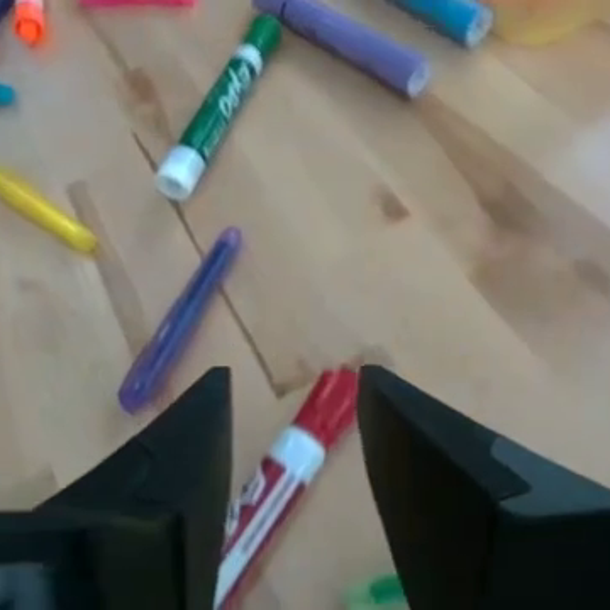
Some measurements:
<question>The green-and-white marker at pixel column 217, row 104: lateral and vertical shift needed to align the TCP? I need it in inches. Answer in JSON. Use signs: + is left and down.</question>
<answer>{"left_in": 1.1, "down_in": -2.0}</answer>
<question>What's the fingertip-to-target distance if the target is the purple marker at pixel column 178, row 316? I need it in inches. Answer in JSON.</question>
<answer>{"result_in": 4.8}</answer>
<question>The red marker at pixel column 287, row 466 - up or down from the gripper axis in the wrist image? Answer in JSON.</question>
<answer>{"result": "down"}</answer>
